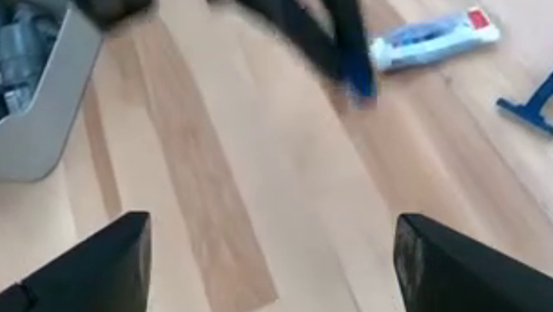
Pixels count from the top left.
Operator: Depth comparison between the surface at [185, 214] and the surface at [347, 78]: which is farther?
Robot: Looks like the surface at [185, 214].
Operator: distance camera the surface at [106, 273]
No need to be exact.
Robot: Depth: 8 centimeters.
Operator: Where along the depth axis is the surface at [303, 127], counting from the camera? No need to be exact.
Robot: That's 44 centimeters.
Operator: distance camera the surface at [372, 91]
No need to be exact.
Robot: 23 centimeters from the camera.
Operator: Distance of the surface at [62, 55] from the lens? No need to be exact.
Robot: It's roughly 49 centimeters from the lens.
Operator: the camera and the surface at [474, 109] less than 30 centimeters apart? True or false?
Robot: false
